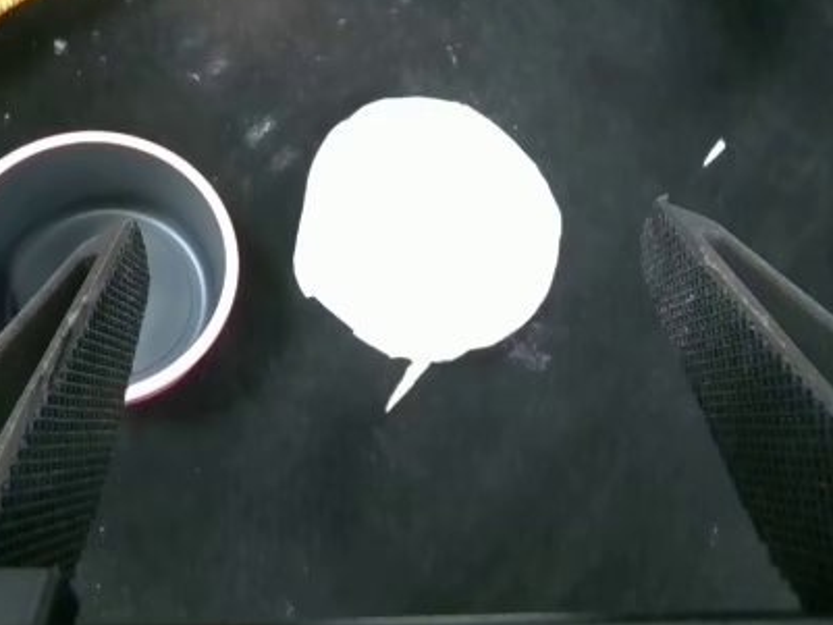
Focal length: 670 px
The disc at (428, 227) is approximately 10.4 centimeters in width.
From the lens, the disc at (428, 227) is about 25.8 centimeters away.
